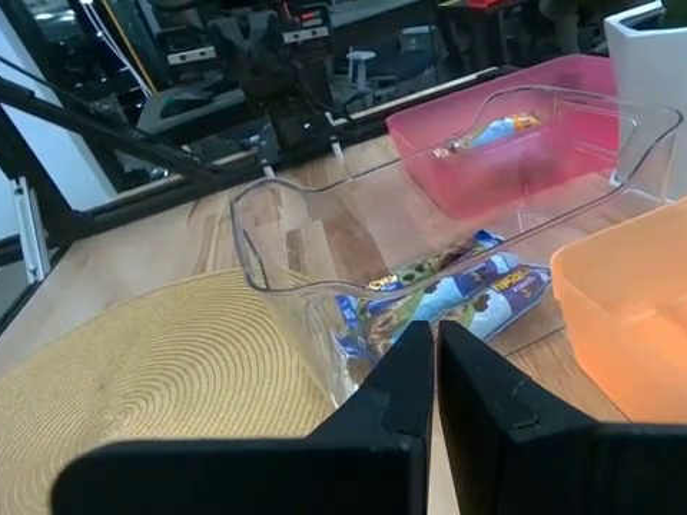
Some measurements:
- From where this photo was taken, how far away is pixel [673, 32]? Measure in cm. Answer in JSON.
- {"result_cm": 25.9}
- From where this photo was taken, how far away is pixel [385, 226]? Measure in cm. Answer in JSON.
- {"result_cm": 47.5}
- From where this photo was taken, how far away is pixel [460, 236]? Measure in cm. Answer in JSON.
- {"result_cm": 41.7}
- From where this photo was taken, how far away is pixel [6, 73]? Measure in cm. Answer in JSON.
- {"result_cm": 69.8}
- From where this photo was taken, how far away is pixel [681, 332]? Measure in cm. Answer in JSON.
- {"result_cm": 25.0}
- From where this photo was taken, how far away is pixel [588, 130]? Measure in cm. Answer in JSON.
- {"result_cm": 41.5}
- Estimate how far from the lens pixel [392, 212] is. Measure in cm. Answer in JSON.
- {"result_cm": 49.5}
